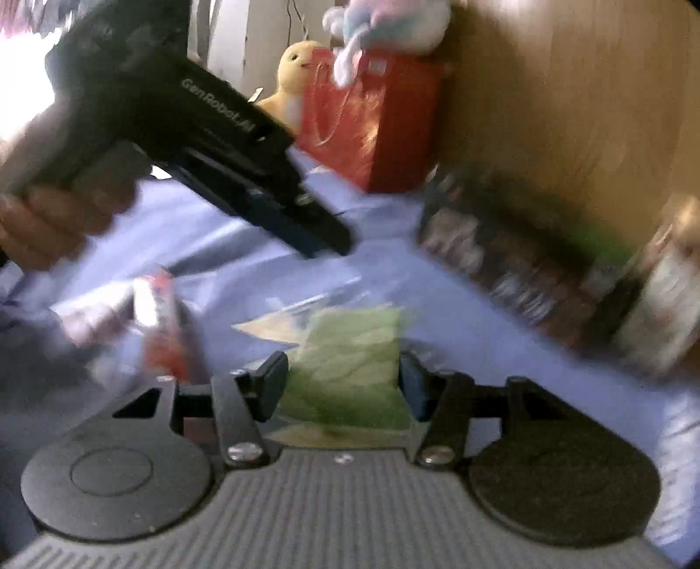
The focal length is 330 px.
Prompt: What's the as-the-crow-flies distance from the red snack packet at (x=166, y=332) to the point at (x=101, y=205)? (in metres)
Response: The distance is about 0.083 m.

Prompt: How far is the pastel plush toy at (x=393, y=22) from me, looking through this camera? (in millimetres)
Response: The pastel plush toy at (x=393, y=22) sits about 296 mm away.

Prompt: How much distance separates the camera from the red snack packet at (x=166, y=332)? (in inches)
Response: Its depth is about 6.7 in.

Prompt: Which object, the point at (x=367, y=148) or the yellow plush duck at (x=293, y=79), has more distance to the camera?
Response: Looks like the yellow plush duck at (x=293, y=79).

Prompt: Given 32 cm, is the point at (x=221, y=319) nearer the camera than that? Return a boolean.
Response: True

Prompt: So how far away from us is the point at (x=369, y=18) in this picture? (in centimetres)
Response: Estimated at 30.0 cm.

